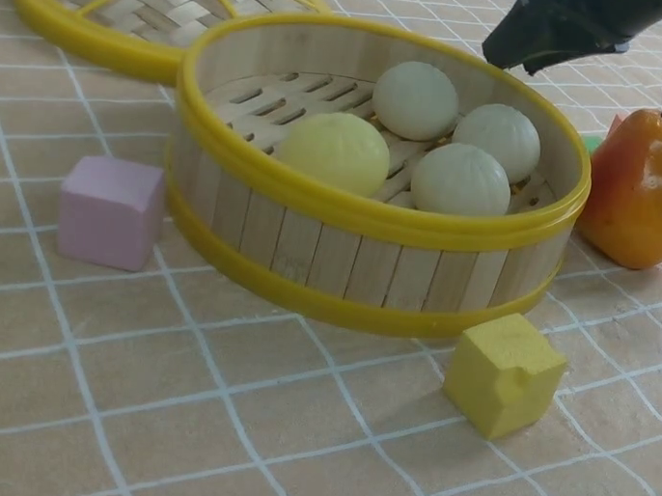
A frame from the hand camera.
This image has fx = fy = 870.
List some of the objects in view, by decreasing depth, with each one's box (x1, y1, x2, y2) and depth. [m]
- white ball: [372, 61, 458, 141], 0.497 m
- white ball: [453, 104, 540, 183], 0.478 m
- white ball: [411, 144, 510, 216], 0.430 m
- round bamboo steamer basket: [167, 14, 591, 338], 0.383 m
- pink cube: [58, 156, 165, 271], 0.368 m
- yellow cube: [443, 315, 566, 440], 0.354 m

